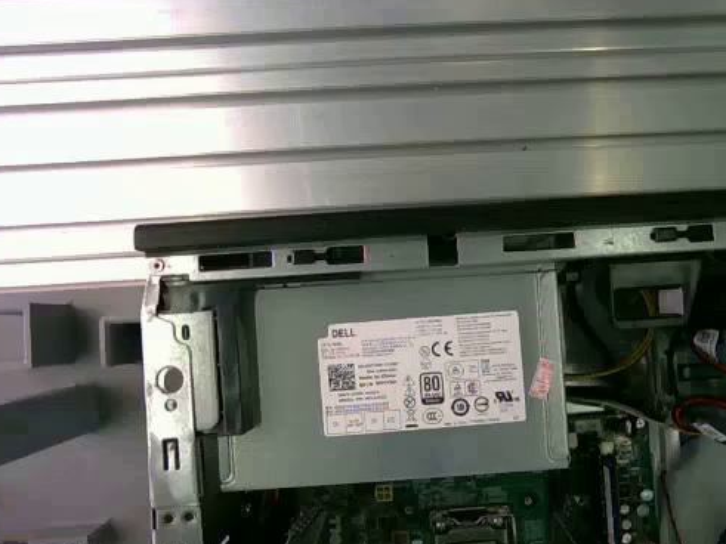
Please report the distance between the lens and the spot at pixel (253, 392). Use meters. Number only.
0.225
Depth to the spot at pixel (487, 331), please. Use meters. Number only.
0.223
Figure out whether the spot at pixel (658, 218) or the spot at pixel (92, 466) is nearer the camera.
spot at pixel (658, 218)
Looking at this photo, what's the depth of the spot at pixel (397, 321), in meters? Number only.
0.224
